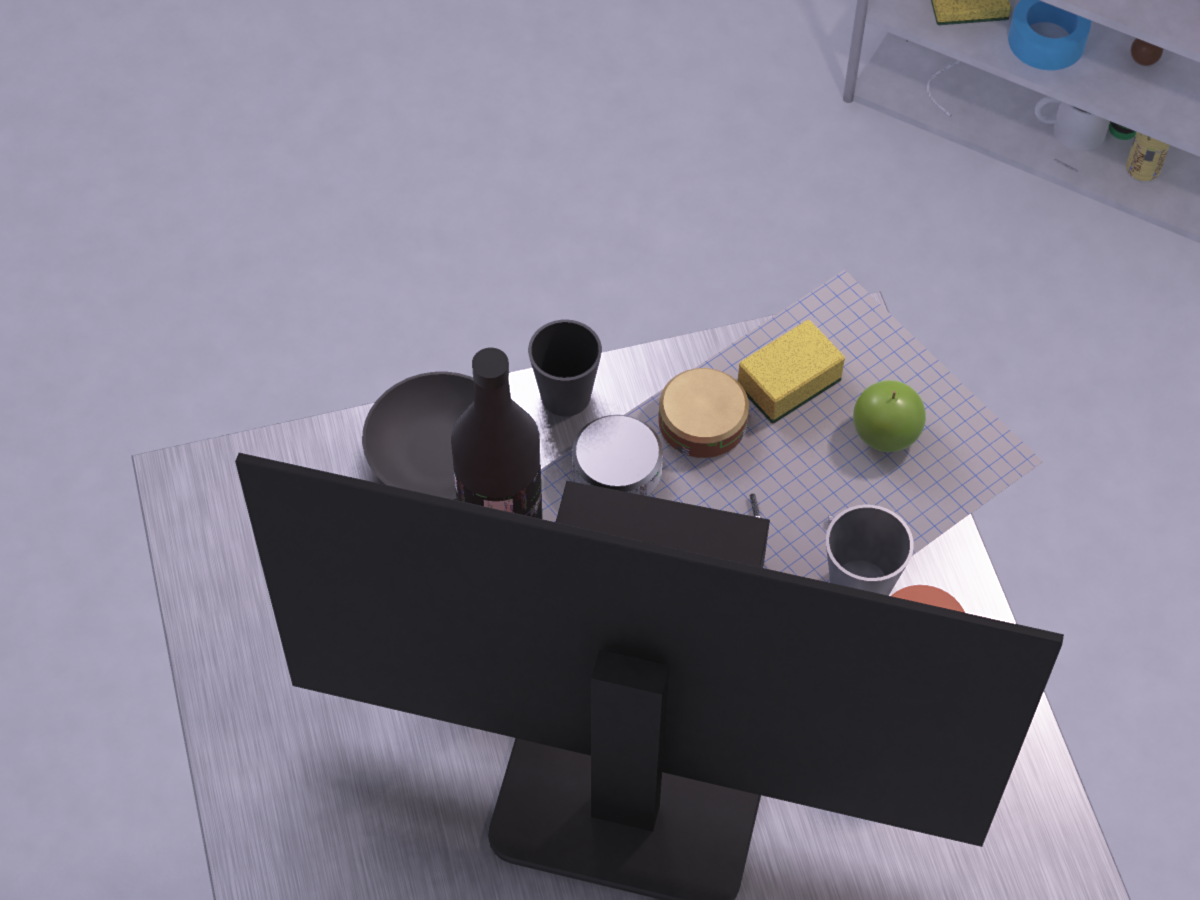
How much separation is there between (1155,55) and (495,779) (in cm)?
183.4

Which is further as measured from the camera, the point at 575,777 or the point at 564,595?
the point at 575,777

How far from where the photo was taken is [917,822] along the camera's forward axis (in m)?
1.831

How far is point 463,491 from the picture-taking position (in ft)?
6.380

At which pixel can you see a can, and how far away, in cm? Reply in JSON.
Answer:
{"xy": [703, 412], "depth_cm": 211.2}

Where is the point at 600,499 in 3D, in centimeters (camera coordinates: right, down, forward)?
(0.0, 4.4, 201.1)

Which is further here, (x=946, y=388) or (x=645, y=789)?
(x=946, y=388)

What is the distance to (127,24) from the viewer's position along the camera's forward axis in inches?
142.36

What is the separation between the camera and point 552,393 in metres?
2.110

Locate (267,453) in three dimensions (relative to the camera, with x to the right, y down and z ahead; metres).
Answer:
(-0.316, 0.003, 2.128)

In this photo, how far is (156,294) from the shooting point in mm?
3334

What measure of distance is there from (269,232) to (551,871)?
1.708m

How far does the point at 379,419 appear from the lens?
2124mm

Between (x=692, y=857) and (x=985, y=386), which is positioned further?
(x=985, y=386)

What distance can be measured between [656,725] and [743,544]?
29.5cm

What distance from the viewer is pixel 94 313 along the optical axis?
331.5cm

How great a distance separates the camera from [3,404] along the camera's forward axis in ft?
10.597

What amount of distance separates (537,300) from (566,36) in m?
0.523
